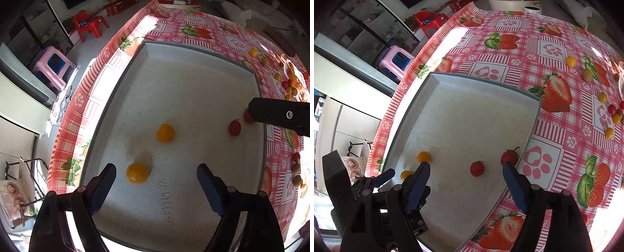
**Question:** From where this photo was taken, how far away is point (450,164)? In centimeters, please.
**Answer:** 18.0 centimeters

**Question:** Work out how far the slightly larger red stemmed tomato at (509,156) is from the tray at (469,81). In centimeters, please.
**Answer:** 13.1 centimeters

**Question:** How far away from the viewer does the tray at (469,81) sit? In centimeters, please.
**Answer:** 18.4 centimeters

**Question:** depth of the green stem at (480,161)
In centimeters, please.
**Answer:** 15.8 centimeters

**Question:** What distance is the slightly larger red stemmed tomato at (509,156) from the camera at? In centimeters, please.
**Answer:** 13.8 centimeters

